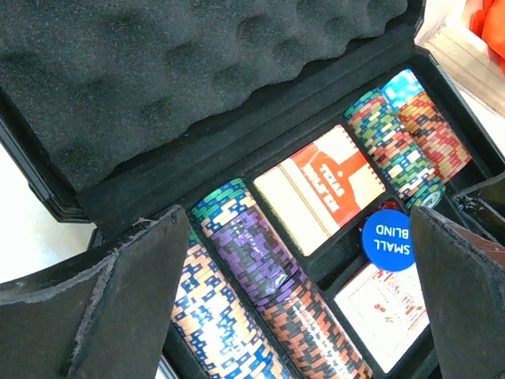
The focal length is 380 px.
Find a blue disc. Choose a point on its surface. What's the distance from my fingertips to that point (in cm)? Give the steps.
Where the fingertips would meet: pixel (298, 216), depth ≈ 14.9 cm
Blue disc: pixel (387, 240), depth ≈ 29.4 cm
Ahead = object depth − fingertip depth = 29.4 − 14.9 = 14.5 cm
Right of the fingertips ≈ 6.8 cm
Down from the fingertips ≈ 3.8 cm
Total distance = √(ahead² + right² + down²) = √(14.5² + 6.8² + 3.8²) = 16.5 cm
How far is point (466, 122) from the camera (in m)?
0.35
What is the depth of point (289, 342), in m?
0.24
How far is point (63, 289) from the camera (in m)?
0.07
